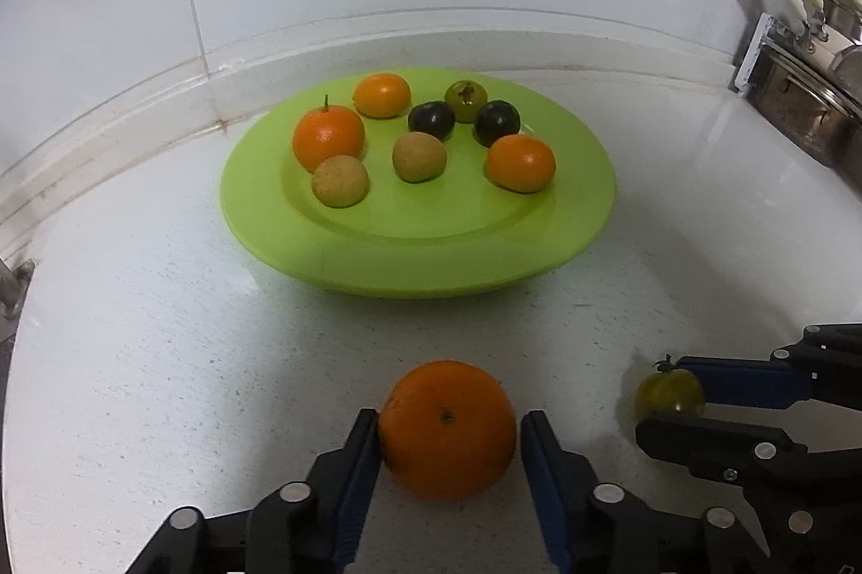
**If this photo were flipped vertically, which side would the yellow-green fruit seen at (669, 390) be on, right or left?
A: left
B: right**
B

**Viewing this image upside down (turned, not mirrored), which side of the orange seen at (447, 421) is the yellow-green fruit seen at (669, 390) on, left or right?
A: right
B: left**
B

